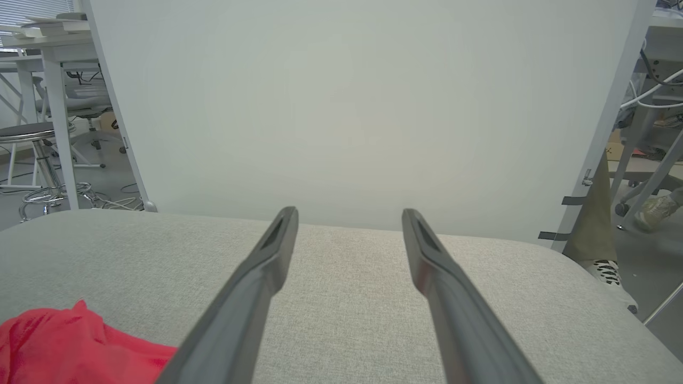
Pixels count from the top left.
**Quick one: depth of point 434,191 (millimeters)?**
623 millimeters

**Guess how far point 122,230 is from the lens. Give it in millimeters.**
462 millimeters

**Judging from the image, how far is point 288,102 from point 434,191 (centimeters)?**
40.4 centimeters

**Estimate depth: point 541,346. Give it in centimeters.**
26.0 centimeters

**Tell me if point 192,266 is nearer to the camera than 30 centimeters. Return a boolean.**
false

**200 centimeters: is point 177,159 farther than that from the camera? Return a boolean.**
false

